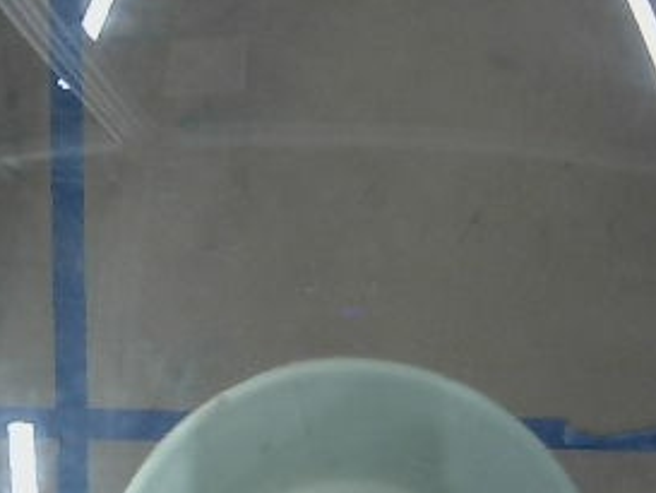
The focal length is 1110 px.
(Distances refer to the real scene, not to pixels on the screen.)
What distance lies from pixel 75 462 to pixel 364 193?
11.9 centimetres

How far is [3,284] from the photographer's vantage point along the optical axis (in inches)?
12.38

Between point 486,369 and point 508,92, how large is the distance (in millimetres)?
85

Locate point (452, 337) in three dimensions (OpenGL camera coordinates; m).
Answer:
(0.038, -0.028, -0.341)

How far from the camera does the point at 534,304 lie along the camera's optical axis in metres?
0.340

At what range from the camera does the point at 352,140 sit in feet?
1.068

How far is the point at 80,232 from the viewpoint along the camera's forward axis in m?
0.328

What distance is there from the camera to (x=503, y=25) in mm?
301

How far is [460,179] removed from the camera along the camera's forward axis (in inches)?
13.08

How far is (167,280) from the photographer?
1.096 feet

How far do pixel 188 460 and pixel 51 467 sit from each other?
7.09 inches

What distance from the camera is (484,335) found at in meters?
0.341

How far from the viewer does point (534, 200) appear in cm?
33.6

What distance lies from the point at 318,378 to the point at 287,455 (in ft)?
0.041

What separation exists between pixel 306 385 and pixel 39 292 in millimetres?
178

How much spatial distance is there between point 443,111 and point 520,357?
0.079m

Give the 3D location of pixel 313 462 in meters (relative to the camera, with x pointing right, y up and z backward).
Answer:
(-0.002, -0.031, -0.161)

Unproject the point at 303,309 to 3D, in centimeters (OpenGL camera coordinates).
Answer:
(-0.7, -1.9, -33.8)
